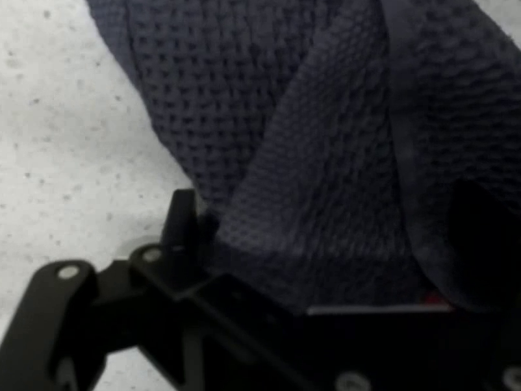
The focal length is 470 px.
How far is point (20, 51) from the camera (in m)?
0.144
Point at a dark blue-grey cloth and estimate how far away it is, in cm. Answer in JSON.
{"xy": [342, 91], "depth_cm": 13.5}
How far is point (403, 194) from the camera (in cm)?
14.7
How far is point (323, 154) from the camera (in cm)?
13.9
